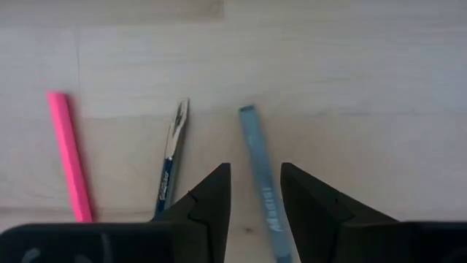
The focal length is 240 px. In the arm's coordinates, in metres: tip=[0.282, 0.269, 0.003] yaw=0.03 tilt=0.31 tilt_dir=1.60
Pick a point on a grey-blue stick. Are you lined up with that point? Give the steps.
Grey-blue stick: pixel (257, 168)
Spot straight below the gripper: (255, 171)
Offset right in the picture ≈ 0.001 m
Offset up in the picture ≈ 0.001 m
Picture right, in the arm's axes = (cos(yaw), sin(yaw)) = (cos(0.03), sin(0.03)) = (1.000, 0.030)
Picture up, in the arm's axes = (-sin(yaw), cos(yaw)) = (-0.030, 1.000)
Move = offset right × picture right + offset up × picture up = 0.001 × (1.000, 0.030) + 0.001 × (-0.030, 1.000) = (0.001, 0.001) m
Goal = tip + move = (0.282, 0.269) + (0.001, 0.001) = (0.283, 0.270) m
Distance to move = √(0.001² + 0.001²) = 0.001 m
Lined up (within 0.02 m)? 0.001 < 0.02, so yes
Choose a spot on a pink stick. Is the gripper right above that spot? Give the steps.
Pink stick: pixel (69, 156)
Spot straight below the gripper: (255, 171)
Offset right in the picture ≈ -0.094 m
Offset up in the picture ≈ 0.007 m
Picture right, in the arm's axes = (cos(yaw), sin(yaw)) = (cos(0.03), sin(0.03)) = (1.000, 0.030)
Picture up, in the arm's axes = (-sin(yaw), cos(yaw)) = (-0.030, 1.000)
Move = offset right × picture right + offset up × picture up = -0.094 × (1.000, 0.030) + 0.007 × (-0.030, 1.000) = (-0.094, 0.004) m
Goal = tip + move = (0.282, 0.269) + (-0.094, 0.004) = (0.188, 0.273) m
Distance to move = √((-0.094)² + 0.004²) = 0.094 m
Lined up (within 0.02 m)? 0.094 ≥ 0.02, so no
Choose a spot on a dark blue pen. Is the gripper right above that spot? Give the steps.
Dark blue pen: pixel (171, 156)
Spot straight below the gripper: (255, 171)
Offset right in the picture ≈ -0.042 m
Offset up in the picture ≈ 0.007 m
Picture right, in the arm's axes = (cos(yaw), sin(yaw)) = (cos(0.03), sin(0.03)) = (1.000, 0.030)
Picture up, in the arm's axes = (-sin(yaw), cos(yaw)) = (-0.030, 1.000)
Move = offset right × picture right + offset up × picture up = -0.042 × (1.000, 0.030) + 0.007 × (-0.030, 1.000) = (-0.042, 0.006) m
Goal = tip + move = (0.282, 0.269) + (-0.042, 0.006) = (0.240, 0.275) m
Distance to move = √((-0.042)² + 0.006²) = 0.042 m
Lined up (within 0.02 m)? 0.042 ≥ 0.02, so no
